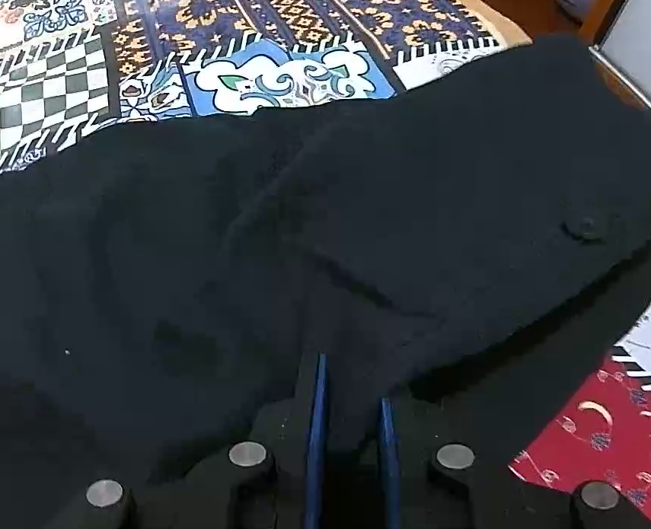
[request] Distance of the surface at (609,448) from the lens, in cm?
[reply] About 13.8 cm
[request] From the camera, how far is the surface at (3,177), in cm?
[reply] About 17.7 cm
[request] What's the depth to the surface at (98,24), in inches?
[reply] About 10.8 in
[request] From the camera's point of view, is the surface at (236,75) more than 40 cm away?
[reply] No
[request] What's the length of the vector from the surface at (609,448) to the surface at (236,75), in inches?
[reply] About 10.6 in
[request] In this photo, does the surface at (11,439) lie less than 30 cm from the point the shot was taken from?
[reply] Yes
